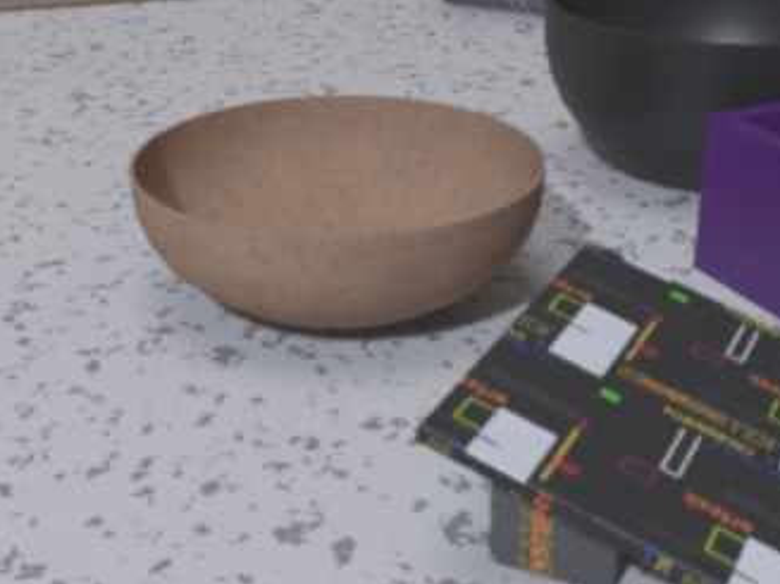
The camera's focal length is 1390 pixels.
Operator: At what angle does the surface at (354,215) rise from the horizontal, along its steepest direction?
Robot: 32°.
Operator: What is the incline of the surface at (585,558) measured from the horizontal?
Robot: 90°.
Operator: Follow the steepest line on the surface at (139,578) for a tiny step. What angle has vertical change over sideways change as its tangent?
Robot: 0°.
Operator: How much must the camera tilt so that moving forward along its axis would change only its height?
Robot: 65°.
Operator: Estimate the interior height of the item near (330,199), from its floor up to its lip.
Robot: 4 centimeters.
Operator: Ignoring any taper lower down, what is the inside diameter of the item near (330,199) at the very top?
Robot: 13 centimeters.
